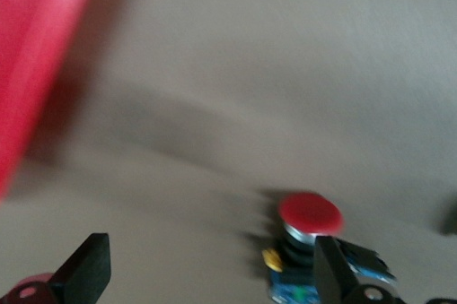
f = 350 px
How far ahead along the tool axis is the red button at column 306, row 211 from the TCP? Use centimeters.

about 5.6 centimeters

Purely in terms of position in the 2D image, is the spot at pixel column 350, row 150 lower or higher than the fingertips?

higher

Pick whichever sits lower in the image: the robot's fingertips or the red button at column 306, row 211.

the robot's fingertips

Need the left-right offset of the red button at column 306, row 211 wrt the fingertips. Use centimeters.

5.6 centimeters to the right

